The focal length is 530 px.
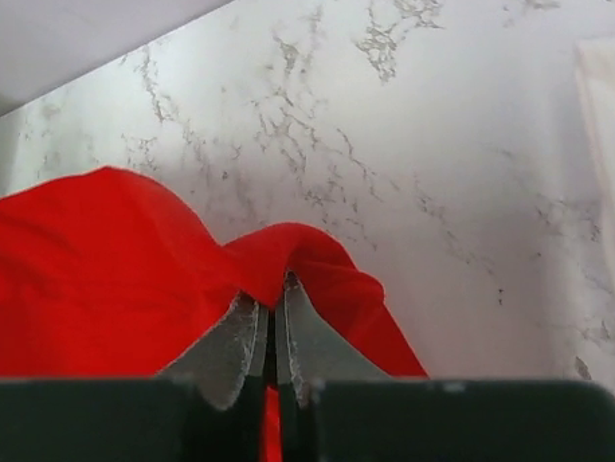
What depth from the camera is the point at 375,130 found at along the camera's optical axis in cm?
37.7

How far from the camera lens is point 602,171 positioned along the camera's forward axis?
0.570ft

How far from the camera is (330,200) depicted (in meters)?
0.384

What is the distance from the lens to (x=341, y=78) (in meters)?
0.402

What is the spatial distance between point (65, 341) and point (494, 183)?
271 millimetres

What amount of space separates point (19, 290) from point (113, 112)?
290 mm

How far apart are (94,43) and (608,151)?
20.22 inches

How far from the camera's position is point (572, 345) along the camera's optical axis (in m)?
0.289

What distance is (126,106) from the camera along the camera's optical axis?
0.530m

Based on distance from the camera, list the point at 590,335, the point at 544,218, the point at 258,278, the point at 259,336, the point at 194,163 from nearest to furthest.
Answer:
the point at 259,336
the point at 258,278
the point at 590,335
the point at 544,218
the point at 194,163

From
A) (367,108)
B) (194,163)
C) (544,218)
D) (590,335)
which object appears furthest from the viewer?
(194,163)

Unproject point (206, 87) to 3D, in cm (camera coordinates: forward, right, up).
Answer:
(47.6, -9.4, 13.3)

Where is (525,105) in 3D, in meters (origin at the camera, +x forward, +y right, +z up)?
(0.328, 0.135, 0.078)

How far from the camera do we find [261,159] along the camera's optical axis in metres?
0.424

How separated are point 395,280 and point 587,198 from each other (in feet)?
0.398

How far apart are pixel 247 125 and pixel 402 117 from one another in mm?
137

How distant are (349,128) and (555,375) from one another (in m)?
0.209

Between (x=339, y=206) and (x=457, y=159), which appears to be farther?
(x=339, y=206)

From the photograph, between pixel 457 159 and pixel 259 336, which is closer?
pixel 259 336

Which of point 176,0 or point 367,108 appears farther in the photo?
point 176,0

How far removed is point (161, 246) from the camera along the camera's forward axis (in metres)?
0.264

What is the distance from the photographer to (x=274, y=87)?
1.425 ft

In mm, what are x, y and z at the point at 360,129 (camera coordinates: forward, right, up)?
(384, 38, 75)
